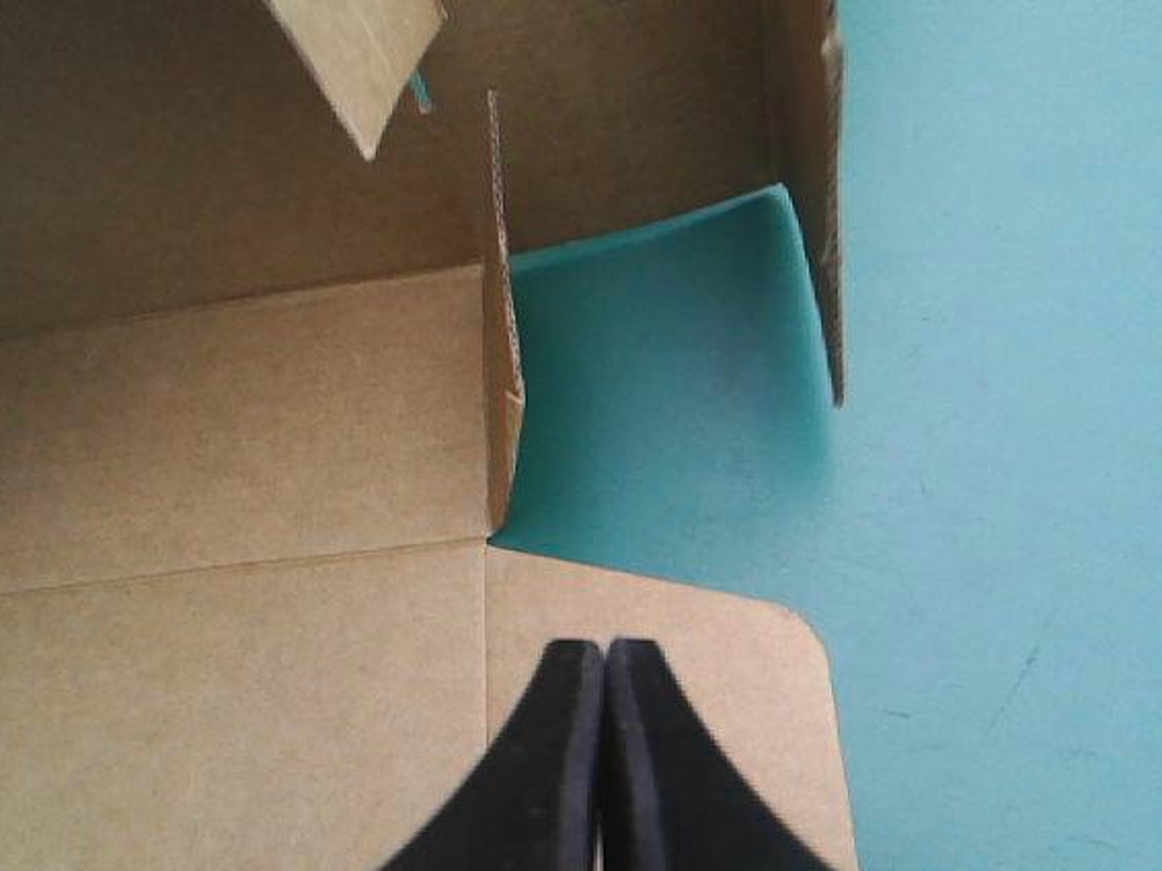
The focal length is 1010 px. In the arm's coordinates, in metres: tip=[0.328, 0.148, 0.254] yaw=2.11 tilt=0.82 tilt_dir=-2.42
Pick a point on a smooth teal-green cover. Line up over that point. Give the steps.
Smooth teal-green cover: pixel (1011, 535)
Where the gripper would land: (712, 834)
Error right in the picture ≈ 0.087 m
Error up in the picture ≈ 0.079 m
Picture right, in the arm's axes = (cos(yaw), sin(yaw)) = (cos(2.11), sin(2.11)) = (-0.513, 0.858)
Picture up, in the arm's axes = (-sin(yaw), cos(yaw)) = (-0.858, -0.513)
Move = error right × picture right + error up × picture up = 0.087 × (-0.513, 0.858) + 0.079 × (-0.858, -0.513) = (-0.112, 0.034) m
Goal = tip + move = (0.328, 0.148) + (-0.112, 0.034) = (0.216, 0.182) m
Distance to move = √((-0.112)² + 0.034²) = 0.117 m
Lined up to begin with (within 0.02 m)? 0.117 ≥ 0.02, so no
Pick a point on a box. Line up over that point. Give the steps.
Box: pixel (239, 635)
Where the gripper would land: (712, 834)
Error right in the picture ≈ -0.145 m
Error up in the picture ≈ 0.058 m
Picture right, in the arm's axes = (cos(yaw), sin(yaw)) = (cos(2.11), sin(2.11)) = (-0.513, 0.858)
Picture up, in the arm's axes = (-sin(yaw), cos(yaw)) = (-0.858, -0.513)
Move = error right × picture right + error up × picture up = -0.145 × (-0.513, 0.858) + 0.058 × (-0.858, -0.513) = (0.025, -0.154) m
Goal = tip + move = (0.328, 0.148) + (0.025, -0.154) = (0.353, -0.006) m
Distance to move = √(0.025² + (-0.154)²) = 0.156 m
Lined up to begin with (within 0.02 m)? 0.156 ≥ 0.02, so no
